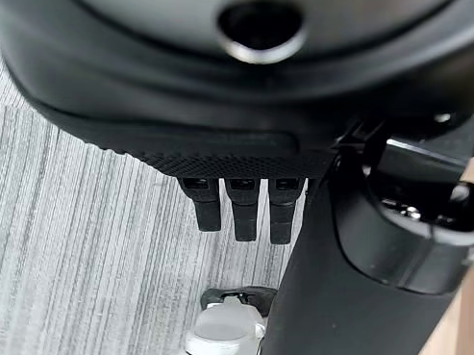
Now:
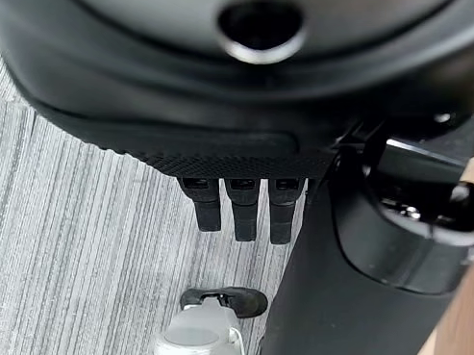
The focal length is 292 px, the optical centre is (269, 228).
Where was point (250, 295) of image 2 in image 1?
[269, 294]
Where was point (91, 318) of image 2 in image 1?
[116, 319]
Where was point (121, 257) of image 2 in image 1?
[144, 258]
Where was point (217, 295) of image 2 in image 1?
[237, 294]
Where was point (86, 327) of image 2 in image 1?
[111, 327]
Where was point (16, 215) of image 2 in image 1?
[44, 221]
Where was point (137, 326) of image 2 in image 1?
[159, 326]
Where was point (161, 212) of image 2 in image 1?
[180, 214]
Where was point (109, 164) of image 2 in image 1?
[130, 169]
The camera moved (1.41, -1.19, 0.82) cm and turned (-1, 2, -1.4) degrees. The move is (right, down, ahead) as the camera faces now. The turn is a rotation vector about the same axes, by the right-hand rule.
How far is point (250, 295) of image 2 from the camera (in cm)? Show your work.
In image 1: (269, 294)
Lens distortion: small
Corrected for the turn = (269, 294) rotated by (1, -2, 1.4) degrees = (257, 289)
Shift in x = 257 - 250 = 7 px, too small to triangulate
Estimated depth: about 59.4 cm
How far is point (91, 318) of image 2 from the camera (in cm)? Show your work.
In image 1: (116, 319)
Lens distortion: small
Corrected for the turn = (116, 319) rotated by (1, -2, 1.4) degrees = (101, 311)
Shift in x = 101 - 91 = 10 px
Pixels from centre = 101 - 269 = -168 px
Depth = (focal length * move right - pixels from centre * move ahead) / shift = (292 * 1.41 - (-168) * 0.82) / 10 = (411.72 - (-137.76)) / 10 = 549.48 / 10 = 54.9 cm
